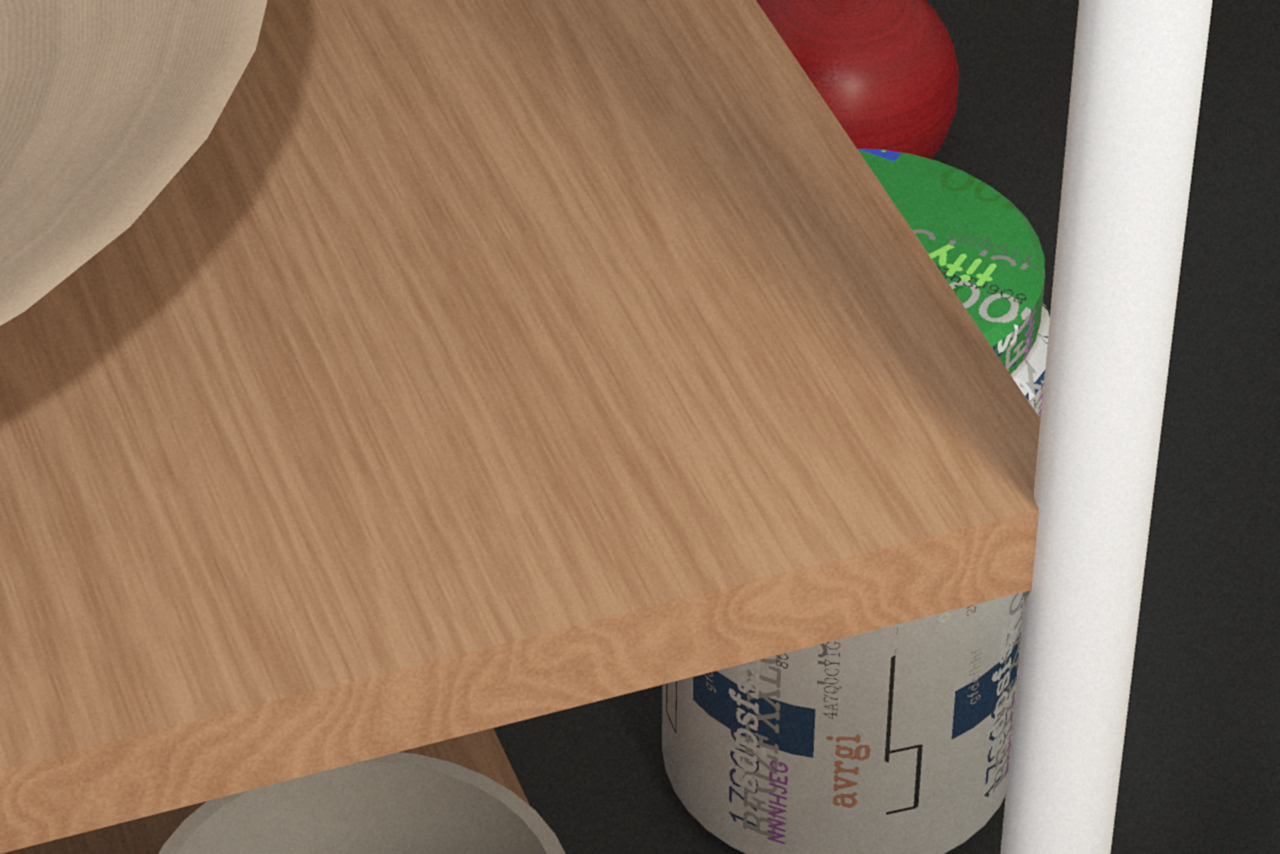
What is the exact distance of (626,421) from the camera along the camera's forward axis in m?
0.47

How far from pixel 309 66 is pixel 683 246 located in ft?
0.21

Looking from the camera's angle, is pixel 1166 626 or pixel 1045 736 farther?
pixel 1166 626

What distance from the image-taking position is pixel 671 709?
801mm

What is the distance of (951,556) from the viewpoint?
460mm

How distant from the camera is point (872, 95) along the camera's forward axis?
0.94 metres

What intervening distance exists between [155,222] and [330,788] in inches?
8.01

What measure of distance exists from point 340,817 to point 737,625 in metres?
0.25

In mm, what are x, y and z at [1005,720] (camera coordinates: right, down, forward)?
(75, 60, 792)

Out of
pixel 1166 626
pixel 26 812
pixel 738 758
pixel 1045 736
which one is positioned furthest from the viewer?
pixel 1166 626

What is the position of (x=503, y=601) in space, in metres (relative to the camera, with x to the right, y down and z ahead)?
(-0.016, 0.020, 0.448)

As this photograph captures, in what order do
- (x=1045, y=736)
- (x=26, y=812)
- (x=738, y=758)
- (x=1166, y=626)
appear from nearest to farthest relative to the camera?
(x=26, y=812)
(x=1045, y=736)
(x=738, y=758)
(x=1166, y=626)

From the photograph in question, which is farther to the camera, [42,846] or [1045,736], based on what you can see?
[42,846]

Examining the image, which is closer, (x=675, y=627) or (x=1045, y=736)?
(x=675, y=627)

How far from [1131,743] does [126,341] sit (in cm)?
39.6

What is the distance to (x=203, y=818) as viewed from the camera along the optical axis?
67.1cm

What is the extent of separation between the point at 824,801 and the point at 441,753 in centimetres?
8.5

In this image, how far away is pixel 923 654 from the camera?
0.76 meters

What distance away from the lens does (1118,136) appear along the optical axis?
419 mm

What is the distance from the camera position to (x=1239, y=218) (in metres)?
0.97

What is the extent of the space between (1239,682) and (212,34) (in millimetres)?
413

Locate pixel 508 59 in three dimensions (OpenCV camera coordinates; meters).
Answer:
(-0.018, -0.051, 0.530)

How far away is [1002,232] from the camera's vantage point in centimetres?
74.1
